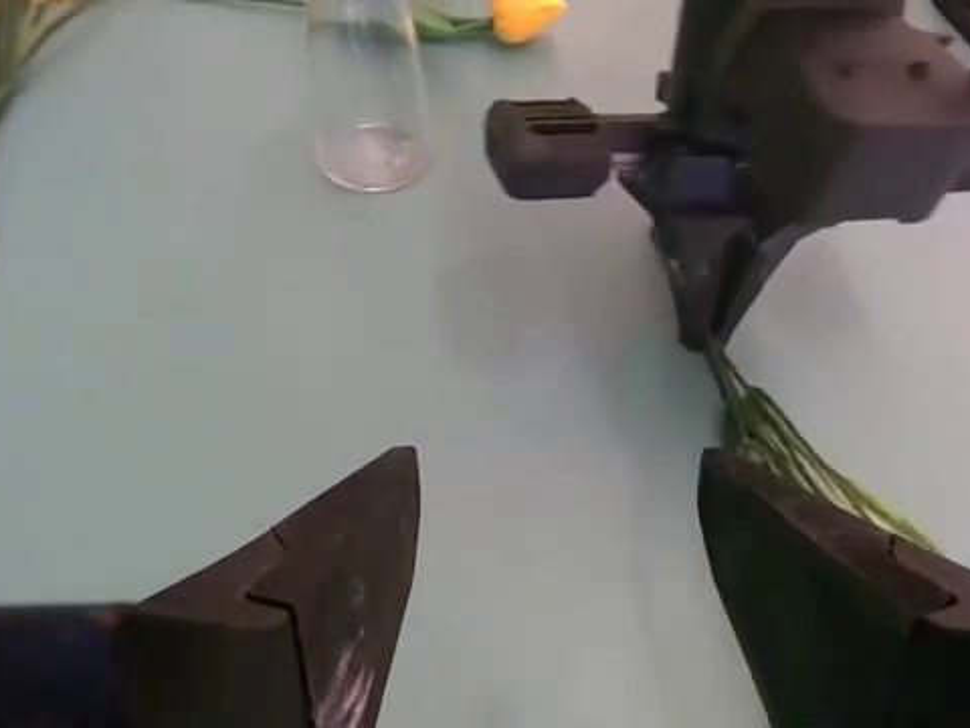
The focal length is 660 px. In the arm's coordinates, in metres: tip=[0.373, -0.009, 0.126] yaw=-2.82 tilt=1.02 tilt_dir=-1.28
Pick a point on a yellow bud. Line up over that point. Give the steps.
Yellow bud: at (518, 29)
Spot straight below the gripper: (522, 666)
Error right in the image ≈ 0.002 m
Error up in the image ≈ 0.347 m
Image right, in the arm's axes = (cos(yaw), sin(yaw)) = (cos(-2.82), sin(-2.82)) = (-0.949, -0.316)
Image up, in the arm's axes = (-sin(yaw), cos(yaw)) = (0.316, -0.949)
Move = error right × image right + error up × image up = 0.002 × (-0.949, -0.316) + 0.347 × (0.316, -0.949) = (0.108, -0.330) m
Goal = tip + move = (0.373, -0.009) + (0.108, -0.330) = (0.481, -0.339) m
Length of the move = √(0.108² + (-0.330)²) = 0.347 m
Lined up already (within 0.02 m)? 0.347 ≥ 0.02, so no
